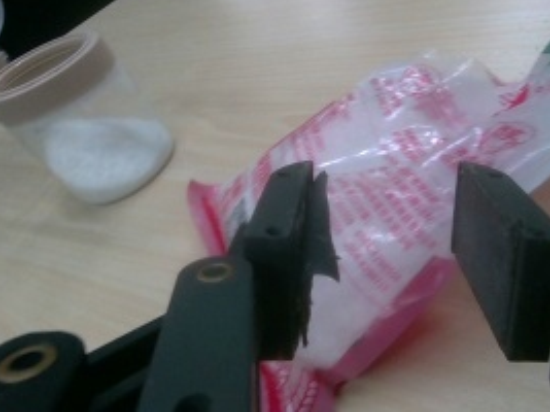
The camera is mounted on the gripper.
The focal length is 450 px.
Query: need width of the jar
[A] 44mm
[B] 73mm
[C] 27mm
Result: [B] 73mm
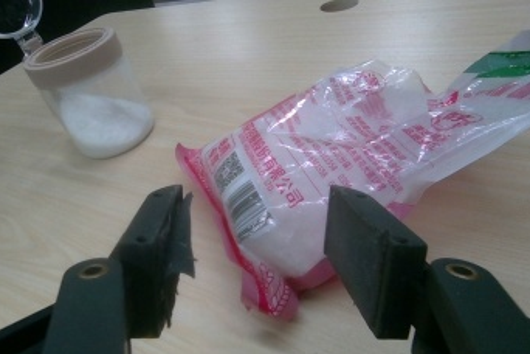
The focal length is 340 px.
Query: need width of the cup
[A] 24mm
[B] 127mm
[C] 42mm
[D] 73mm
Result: [D] 73mm
